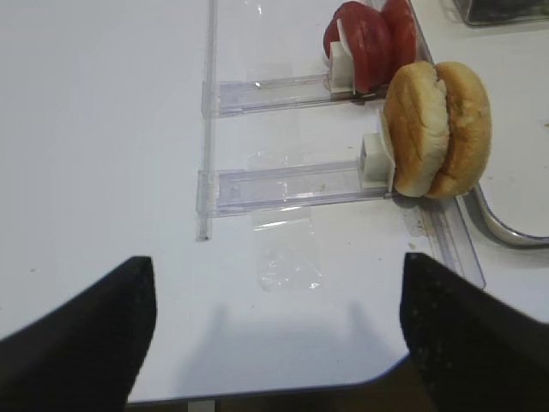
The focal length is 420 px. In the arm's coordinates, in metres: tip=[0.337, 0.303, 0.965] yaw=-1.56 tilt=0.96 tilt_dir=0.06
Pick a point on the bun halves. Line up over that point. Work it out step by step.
Bun halves: at (438, 130)
Spot straight below the gripper: (293, 379)
Gap right in the image ≈ 0.090 m
Gap up in the image ≈ 0.117 m
Image right, in the arm's axes = (cos(yaw), sin(yaw)) = (cos(-1.56), sin(-1.56)) = (0.011, -1.000)
Image up, in the arm's axes = (-sin(yaw), cos(yaw)) = (1.000, 0.011)
Move = gap right × image right + gap up × image up = 0.090 × (0.011, -1.000) + 0.117 × (1.000, 0.011) = (0.118, -0.089) m
Target = tip + move = (0.337, 0.303) + (0.118, -0.089) = (0.455, 0.214) m
Length of the move = √(0.118² + (-0.089)²) = 0.148 m
Lined up before moving (within 0.02 m)? 0.148 ≥ 0.02, so no
